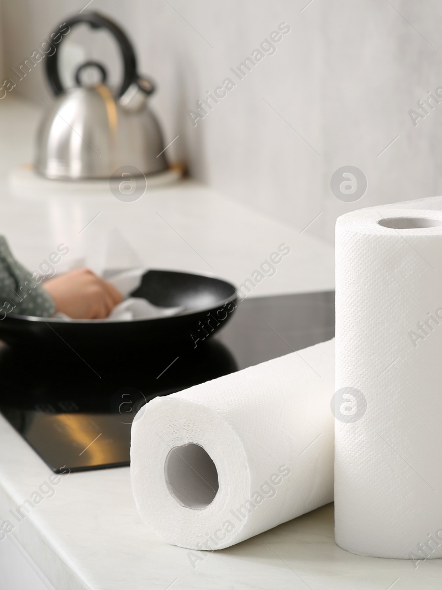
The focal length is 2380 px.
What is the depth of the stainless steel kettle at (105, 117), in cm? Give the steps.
Edge pixels: (97, 12), (98, 179)
Actual size ~ 25.0 cm
Apparent size = sqrt((98 - 97)**2 + (179 - 12)**2) = 167 px
Distance from the camera = focal length * actual size / apparent size = 2380 * 25.0 / 167 = 356.3 cm
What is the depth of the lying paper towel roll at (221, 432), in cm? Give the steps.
Edge pixels: (333, 339), (161, 537)
Actual size ~ 17.9 cm
Apparent size = sqrt((333 - 161)**2 + (537 - 339)**2) = 262 px
Distance from the camera = focal length * actual size / apparent size = 2380 * 17.9 / 262 = 162.6 cm
